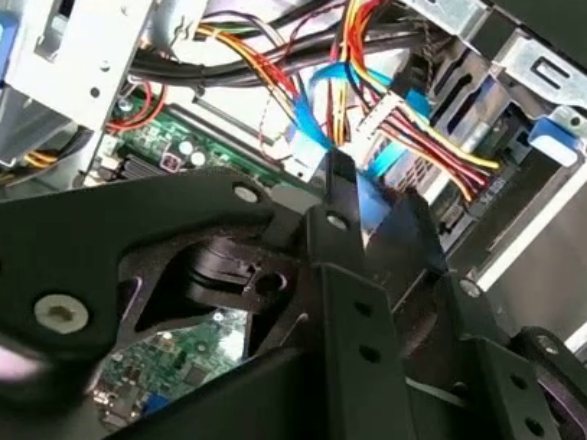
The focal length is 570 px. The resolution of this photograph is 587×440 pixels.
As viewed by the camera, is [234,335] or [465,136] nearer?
[465,136]

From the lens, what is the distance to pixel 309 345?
90 millimetres

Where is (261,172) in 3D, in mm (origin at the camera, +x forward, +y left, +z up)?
(369, 20, 30)

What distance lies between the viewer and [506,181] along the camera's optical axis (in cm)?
19.5

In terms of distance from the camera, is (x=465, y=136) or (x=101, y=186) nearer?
(x=101, y=186)

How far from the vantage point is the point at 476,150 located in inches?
8.18

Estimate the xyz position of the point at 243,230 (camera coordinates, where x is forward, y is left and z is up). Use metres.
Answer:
(0.106, 0.009, -0.002)

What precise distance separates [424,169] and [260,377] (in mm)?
178

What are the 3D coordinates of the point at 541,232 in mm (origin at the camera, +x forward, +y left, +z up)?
(323, -145, -7)

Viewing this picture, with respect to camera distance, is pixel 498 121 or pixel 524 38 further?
pixel 498 121

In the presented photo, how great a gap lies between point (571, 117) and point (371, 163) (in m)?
0.129

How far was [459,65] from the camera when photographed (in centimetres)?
27.5

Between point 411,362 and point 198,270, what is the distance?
47mm

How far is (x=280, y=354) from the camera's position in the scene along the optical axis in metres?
0.086

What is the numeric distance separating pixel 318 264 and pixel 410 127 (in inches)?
4.20

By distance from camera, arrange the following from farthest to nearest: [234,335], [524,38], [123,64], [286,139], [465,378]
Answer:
[234,335]
[286,139]
[123,64]
[524,38]
[465,378]

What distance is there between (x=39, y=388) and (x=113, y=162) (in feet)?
0.978

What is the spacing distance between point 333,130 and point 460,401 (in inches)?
8.38

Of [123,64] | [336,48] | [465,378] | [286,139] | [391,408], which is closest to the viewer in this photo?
[391,408]

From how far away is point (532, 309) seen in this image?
293 mm

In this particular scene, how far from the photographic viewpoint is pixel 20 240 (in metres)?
0.078

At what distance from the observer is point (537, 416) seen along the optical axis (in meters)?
0.085

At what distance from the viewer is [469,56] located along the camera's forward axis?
26.9cm
